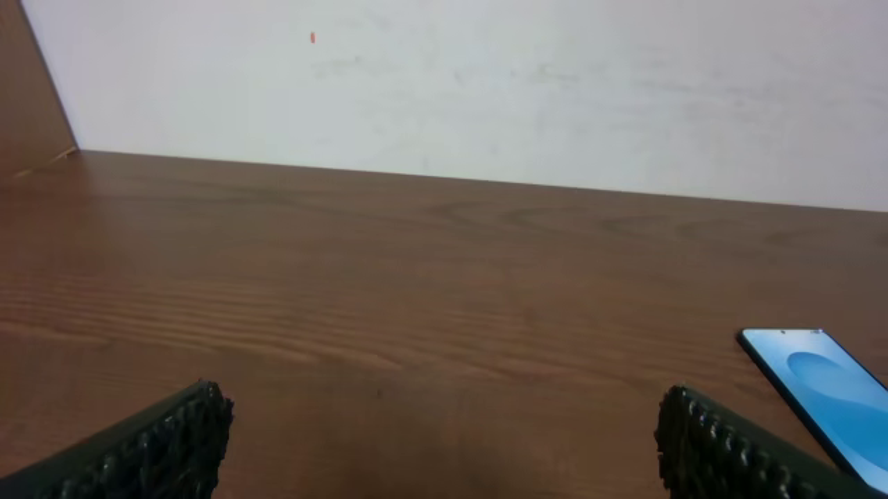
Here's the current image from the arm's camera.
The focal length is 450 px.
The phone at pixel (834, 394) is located 0.353 meters from the end effector's fingertips.
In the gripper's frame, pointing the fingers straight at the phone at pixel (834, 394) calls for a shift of 0.270 meters right and 0.156 meters down.
